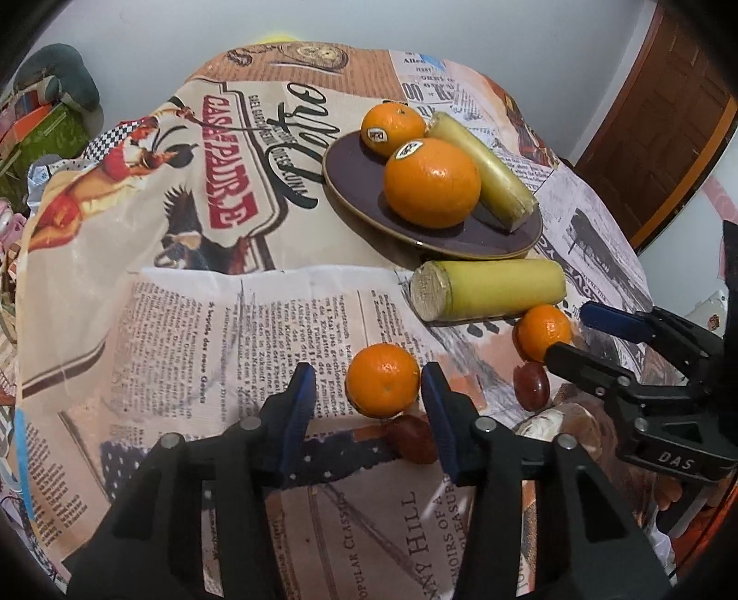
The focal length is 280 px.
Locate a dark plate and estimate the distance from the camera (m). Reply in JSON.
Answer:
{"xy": [350, 184], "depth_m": 0.199}

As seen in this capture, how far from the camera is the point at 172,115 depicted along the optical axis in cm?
20.0

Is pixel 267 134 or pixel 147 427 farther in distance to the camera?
pixel 267 134

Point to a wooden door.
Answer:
[654,115]

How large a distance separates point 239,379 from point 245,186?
146 mm

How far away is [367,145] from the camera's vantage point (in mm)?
232

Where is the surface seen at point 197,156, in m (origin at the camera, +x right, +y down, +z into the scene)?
(-0.152, -0.124, 0.193)

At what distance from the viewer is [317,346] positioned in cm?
14.4

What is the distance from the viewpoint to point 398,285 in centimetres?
17.6

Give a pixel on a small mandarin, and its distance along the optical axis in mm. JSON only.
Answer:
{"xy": [382, 385], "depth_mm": 115}

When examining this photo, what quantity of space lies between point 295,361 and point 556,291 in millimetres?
173

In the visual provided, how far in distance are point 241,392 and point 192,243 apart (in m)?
0.10

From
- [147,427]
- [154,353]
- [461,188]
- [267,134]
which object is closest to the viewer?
[147,427]

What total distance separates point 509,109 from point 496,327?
0.44 meters

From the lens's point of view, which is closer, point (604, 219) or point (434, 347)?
point (434, 347)

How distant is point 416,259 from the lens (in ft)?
0.63

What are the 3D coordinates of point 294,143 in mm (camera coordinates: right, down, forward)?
(-73, -149, 238)

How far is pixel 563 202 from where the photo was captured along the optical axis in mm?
277

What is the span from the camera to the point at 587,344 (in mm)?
181

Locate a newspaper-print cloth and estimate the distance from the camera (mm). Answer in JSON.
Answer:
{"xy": [184, 323], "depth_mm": 134}

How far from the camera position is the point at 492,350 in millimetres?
159
